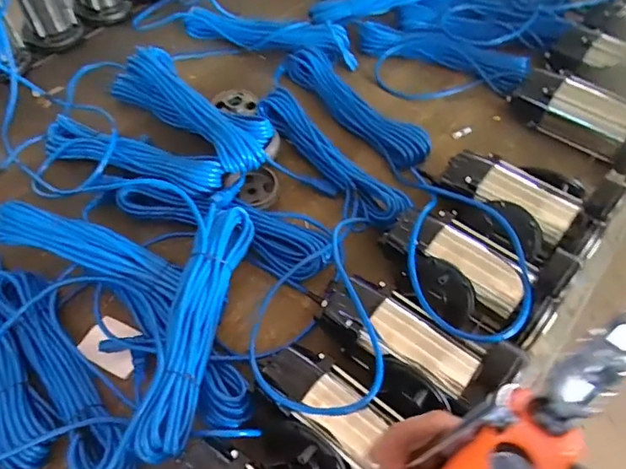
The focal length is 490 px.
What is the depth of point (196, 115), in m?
0.829
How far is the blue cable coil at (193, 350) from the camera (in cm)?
61.8
